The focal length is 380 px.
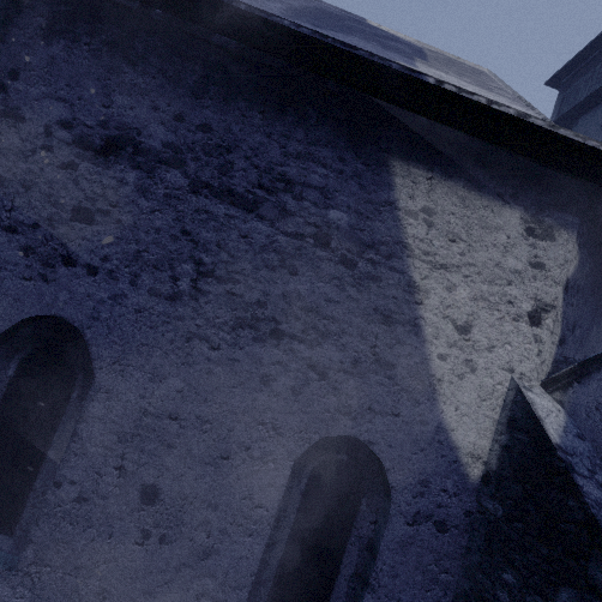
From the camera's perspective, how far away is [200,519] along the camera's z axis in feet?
10.5

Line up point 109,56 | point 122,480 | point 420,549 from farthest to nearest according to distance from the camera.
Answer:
point 109,56 > point 420,549 > point 122,480

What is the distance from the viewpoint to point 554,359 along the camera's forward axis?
422 cm

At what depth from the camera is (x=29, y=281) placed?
3.31 meters

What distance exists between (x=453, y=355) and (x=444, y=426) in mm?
672

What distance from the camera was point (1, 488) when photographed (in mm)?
3186

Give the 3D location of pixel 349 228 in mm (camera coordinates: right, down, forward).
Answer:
(454, -692, 3799)

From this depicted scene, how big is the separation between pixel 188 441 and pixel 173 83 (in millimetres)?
3407

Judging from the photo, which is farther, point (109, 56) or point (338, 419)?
point (109, 56)

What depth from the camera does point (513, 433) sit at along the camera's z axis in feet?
11.6

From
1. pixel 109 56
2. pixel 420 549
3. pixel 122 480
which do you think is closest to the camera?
pixel 122 480

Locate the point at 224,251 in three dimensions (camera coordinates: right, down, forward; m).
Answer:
(-0.73, -0.46, 3.59)

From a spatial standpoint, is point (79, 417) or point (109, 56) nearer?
point (79, 417)

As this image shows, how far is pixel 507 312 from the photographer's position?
12.8ft

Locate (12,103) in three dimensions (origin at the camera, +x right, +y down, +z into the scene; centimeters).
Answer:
(-271, -184, 353)

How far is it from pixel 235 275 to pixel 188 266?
0.44 metres

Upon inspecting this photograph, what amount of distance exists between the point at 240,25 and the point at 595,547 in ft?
16.6

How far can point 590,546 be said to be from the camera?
9.05 ft

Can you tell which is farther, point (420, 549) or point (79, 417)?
point (420, 549)

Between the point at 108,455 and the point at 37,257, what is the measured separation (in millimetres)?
1884

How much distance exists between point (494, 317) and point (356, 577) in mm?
2807

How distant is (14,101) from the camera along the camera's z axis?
3534 millimetres

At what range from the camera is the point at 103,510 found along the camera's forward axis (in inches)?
122
